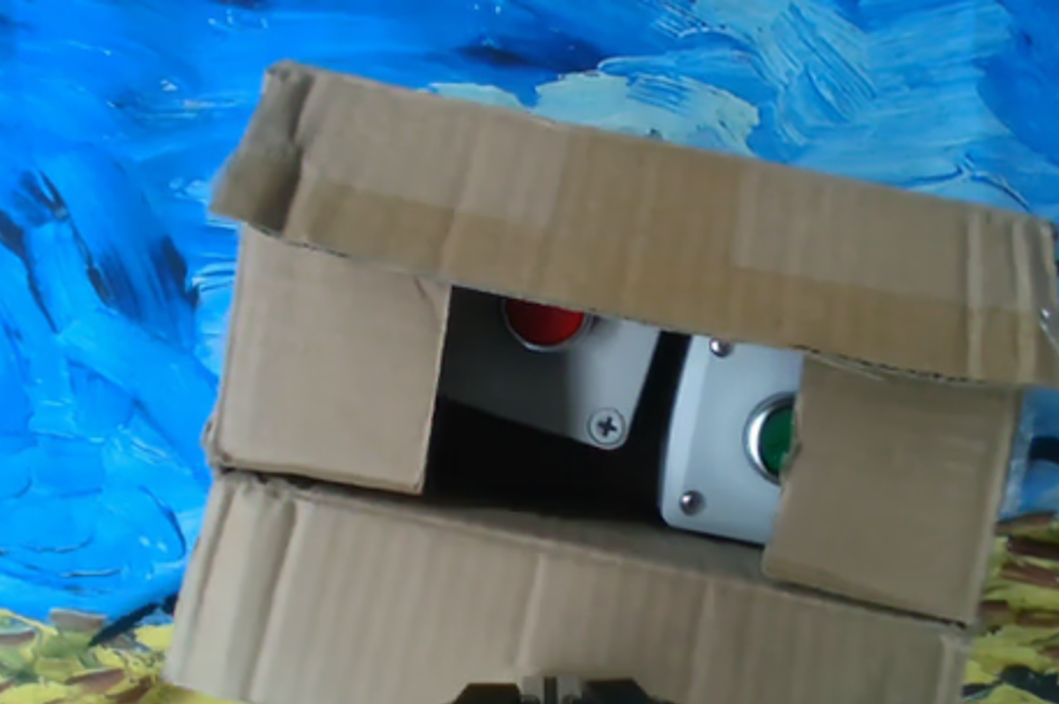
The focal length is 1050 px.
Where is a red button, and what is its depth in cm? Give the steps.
Pixel: (543, 323)
Endpoints: (505, 320), (578, 334)
Size in pixels = sqrt((578 - 505)**2 + (334 - 320)**2) = 74 px
Actual size ~ 2.3 cm
Distance from the camera = focal length * actual size / size in pixels = 1050 * 2.3 / 74 = 32.6 cm
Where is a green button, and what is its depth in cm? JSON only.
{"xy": [772, 434], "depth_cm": 32.7}
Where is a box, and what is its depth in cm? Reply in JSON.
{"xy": [599, 441], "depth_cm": 32.8}
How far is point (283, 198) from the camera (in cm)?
25.0
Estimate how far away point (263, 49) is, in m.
0.41
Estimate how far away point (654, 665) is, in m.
0.27
